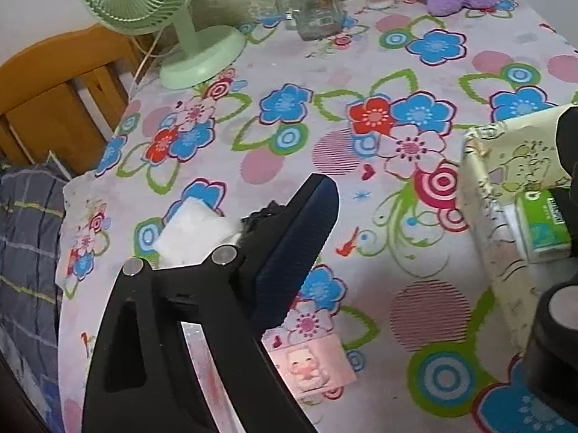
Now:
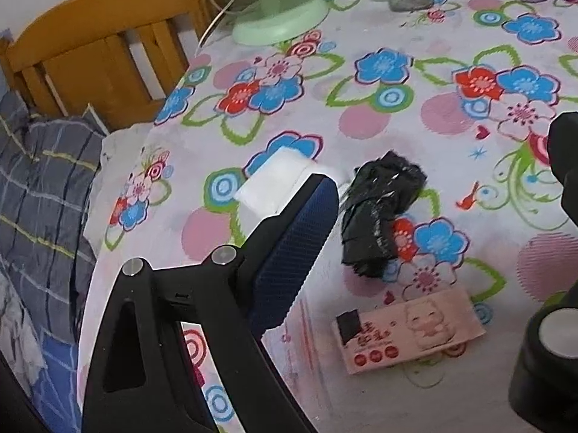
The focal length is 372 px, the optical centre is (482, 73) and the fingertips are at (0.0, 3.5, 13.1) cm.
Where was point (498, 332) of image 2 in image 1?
[371, 378]
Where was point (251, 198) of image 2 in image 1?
[164, 248]
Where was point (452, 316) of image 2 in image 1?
[327, 362]
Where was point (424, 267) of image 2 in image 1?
[306, 313]
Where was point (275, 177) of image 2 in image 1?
[182, 229]
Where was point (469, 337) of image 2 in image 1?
[344, 383]
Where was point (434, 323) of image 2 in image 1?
[310, 368]
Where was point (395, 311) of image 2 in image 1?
[279, 354]
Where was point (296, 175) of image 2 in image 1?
[197, 226]
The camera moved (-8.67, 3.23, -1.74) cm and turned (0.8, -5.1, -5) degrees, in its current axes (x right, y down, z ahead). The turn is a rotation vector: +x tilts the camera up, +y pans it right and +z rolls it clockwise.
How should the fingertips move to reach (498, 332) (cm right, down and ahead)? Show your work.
In image 1: (371, 378)
Lens distortion: too large to triangulate
Depth by eye ≈ 19.9 cm
Right of the camera ≈ 1.0 cm
Down from the camera ≈ 16.8 cm
From the fingertips = (right, down, depth) − fingertips = (1.0, 16.8, 19.9) − (0.0, 3.5, 13.1) = (1.0, 13.3, 6.8) cm
Would closing now pinch that exact spot? no
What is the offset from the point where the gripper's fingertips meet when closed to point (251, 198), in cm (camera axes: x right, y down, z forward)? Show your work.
In image 1: (164, 248)
Lens distortion: too large to triangulate
Depth by eye ≈ 25.3 cm
Right of the camera ≈ -19.3 cm
Down from the camera ≈ 10.4 cm
From the fingertips = (right, down, depth) − fingertips = (-19.3, 10.4, 25.3) − (0.0, 3.5, 13.1) = (-19.3, 6.9, 12.2) cm
Would closing now pinch that exact spot? no
